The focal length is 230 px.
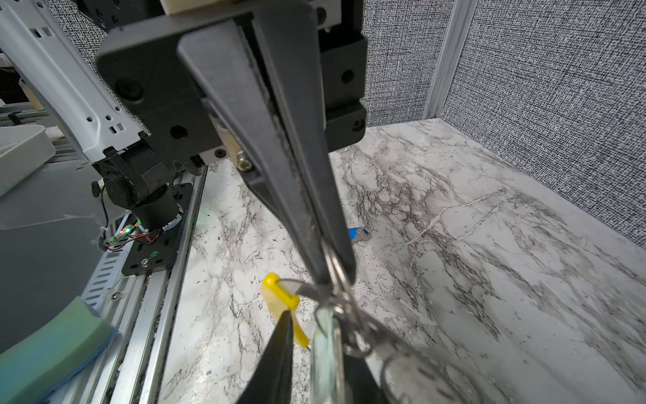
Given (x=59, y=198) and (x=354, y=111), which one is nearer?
(x=354, y=111)

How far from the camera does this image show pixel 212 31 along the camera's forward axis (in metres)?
0.07

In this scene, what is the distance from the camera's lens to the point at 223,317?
293mm

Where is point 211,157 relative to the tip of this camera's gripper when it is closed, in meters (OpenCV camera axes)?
(-0.054, -0.069, 0.027)

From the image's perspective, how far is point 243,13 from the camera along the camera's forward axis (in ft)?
0.24

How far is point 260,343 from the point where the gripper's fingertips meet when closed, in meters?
0.22

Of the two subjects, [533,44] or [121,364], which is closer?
[121,364]

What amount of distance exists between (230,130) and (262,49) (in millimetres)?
27

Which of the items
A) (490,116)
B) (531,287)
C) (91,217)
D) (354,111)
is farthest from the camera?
(490,116)

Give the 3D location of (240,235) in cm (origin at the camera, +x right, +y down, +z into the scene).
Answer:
(-12.7, 6.8, 39.3)

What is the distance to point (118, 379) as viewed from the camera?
24.9cm

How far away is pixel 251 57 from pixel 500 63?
738mm

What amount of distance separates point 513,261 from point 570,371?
0.433ft

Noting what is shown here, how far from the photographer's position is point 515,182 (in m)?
0.48

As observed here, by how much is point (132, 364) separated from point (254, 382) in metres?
0.31

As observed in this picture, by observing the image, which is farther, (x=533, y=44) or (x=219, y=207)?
(x=533, y=44)

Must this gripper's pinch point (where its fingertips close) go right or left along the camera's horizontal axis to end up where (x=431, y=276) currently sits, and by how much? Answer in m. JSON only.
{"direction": "right", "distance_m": 0.173}

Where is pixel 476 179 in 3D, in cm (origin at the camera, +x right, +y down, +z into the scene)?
(35.4, -2.9, 48.9)

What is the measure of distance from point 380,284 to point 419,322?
0.202ft

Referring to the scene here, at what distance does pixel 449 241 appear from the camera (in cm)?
37.2

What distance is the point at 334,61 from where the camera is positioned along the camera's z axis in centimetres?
10.3

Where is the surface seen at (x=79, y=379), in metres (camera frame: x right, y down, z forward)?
(-0.256, 0.192, 0.247)

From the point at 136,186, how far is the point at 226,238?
14.8 centimetres

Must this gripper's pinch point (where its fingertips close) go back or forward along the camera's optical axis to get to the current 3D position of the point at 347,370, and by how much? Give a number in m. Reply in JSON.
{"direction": "back", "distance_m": 0.031}

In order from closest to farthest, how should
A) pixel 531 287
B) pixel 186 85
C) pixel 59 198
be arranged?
pixel 186 85, pixel 531 287, pixel 59 198

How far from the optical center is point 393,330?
276mm

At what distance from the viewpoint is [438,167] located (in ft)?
1.73
